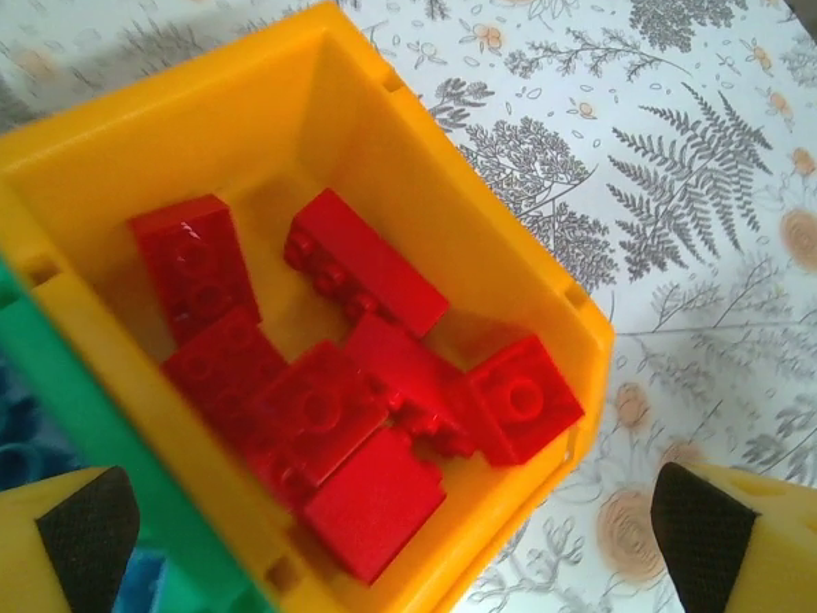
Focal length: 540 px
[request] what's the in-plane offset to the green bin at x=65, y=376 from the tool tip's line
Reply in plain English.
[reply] The gripper is lined up with the green bin at x=65, y=376 once it moves 7.3 centimetres to the left and 0.4 centimetres up.
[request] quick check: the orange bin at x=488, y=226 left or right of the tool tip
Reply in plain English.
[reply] To grasp the orange bin at x=488, y=226, the jaws have to slide right.
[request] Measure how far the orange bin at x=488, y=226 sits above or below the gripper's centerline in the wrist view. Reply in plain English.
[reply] From the hand camera's perspective, the orange bin at x=488, y=226 is offset from the gripper centerline by 1.9 centimetres up.
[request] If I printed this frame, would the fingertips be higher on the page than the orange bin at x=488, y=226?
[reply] No.
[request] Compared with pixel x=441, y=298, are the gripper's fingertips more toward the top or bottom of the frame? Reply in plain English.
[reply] The gripper's fingertips are nearer the bottom of the frame than pixel x=441, y=298.
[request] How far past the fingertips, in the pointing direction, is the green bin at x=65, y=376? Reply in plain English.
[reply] The green bin at x=65, y=376 lies ahead of the gripper tips, along the gripper axis, by 2.9 centimetres.
